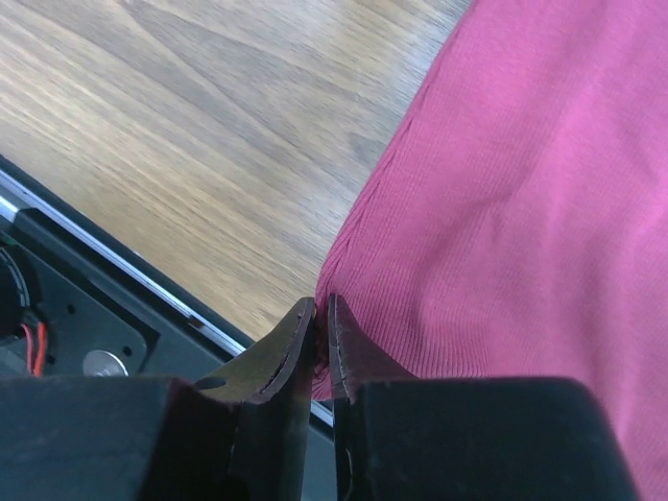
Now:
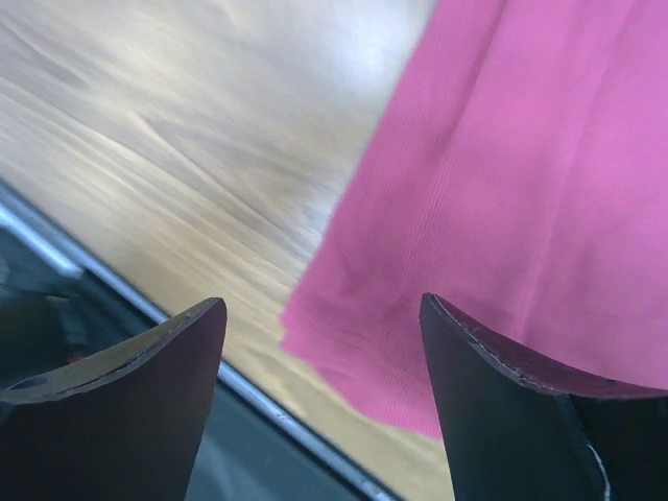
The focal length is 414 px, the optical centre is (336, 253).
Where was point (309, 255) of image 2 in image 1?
[350, 195]
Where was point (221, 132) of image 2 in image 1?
[236, 26]
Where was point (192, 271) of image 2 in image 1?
[186, 213]
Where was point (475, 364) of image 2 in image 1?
on the gripper
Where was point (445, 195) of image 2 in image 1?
[539, 123]
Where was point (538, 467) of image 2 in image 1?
on the gripper
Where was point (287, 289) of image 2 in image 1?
[317, 238]
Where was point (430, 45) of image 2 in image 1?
out of view
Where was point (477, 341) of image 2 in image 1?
on the gripper
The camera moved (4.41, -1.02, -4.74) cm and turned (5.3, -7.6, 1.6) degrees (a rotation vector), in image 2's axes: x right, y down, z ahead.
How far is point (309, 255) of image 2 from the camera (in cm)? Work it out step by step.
Same point in image 1: (350, 195)
Lens distortion: small
Without the rotation = (350, 195) rotated by (-5.3, 7.6, -1.6) degrees = (404, 232)
Shift in x = 404 − 309 = 95 px
Pixels from centre = 404 − 336 = 68 px
Depth = (focal length × move right − pixels from centre × move ahead) ÷ shift = (414 × 4.41 − 68 × (-4.74)) ÷ 95 = (1825.74 − (-322.32)) ÷ 95 = 2148.06 ÷ 95 = 22.6 cm
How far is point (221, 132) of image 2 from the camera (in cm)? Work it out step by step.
Same point in image 1: (236, 26)
Lens distortion: small
Without the rotation = (236, 26) rotated by (-5.3, 7.6, -1.6) degrees = (290, 80)
Shift in x = 290 − 221 = 69 px
Pixels from centre = 290 − 336 = -46 px
Depth = (focal length × move right − pixels from centre × move ahead) ÷ shift = (414 × 4.41 − (-46) × (-4.74)) ÷ 69 = (1825.74 − 218.04) ÷ 69 = 1607.7 ÷ 69 = 23.3 cm
